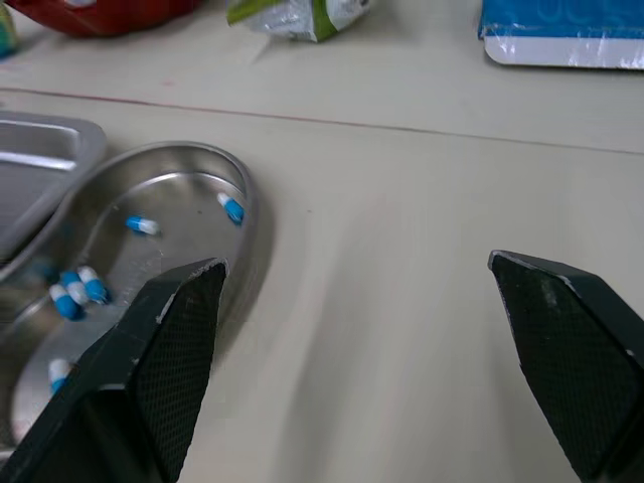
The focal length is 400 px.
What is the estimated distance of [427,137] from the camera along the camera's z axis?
252mm

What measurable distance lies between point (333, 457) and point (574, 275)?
10.5 cm

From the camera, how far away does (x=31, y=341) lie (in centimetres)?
18.2

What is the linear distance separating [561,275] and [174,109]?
0.989ft

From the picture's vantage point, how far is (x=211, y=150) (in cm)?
23.1

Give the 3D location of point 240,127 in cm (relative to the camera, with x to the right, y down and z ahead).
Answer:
(-5.8, -8.1, 27.8)

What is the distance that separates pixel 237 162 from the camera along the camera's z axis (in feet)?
0.721

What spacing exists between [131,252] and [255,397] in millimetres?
113

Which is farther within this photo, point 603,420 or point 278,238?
point 278,238

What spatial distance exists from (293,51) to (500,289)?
31.7cm

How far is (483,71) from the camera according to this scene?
0.300 metres

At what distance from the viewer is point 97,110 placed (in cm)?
31.6

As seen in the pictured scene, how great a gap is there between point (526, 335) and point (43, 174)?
30.8 centimetres

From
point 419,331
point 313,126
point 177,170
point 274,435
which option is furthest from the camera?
point 313,126

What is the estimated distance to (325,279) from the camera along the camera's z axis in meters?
0.186

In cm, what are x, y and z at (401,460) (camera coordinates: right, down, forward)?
(2.7, 7.5, 13.5)

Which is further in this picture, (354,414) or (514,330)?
(354,414)

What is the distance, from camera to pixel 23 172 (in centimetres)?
27.5

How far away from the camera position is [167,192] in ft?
0.778

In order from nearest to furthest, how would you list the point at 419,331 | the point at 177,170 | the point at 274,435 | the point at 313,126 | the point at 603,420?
the point at 603,420 → the point at 274,435 → the point at 419,331 → the point at 177,170 → the point at 313,126

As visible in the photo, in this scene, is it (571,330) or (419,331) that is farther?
(419,331)

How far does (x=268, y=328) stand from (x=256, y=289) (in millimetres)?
22

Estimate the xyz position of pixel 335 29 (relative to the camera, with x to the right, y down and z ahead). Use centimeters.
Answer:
(1.1, -18.6, 34.2)
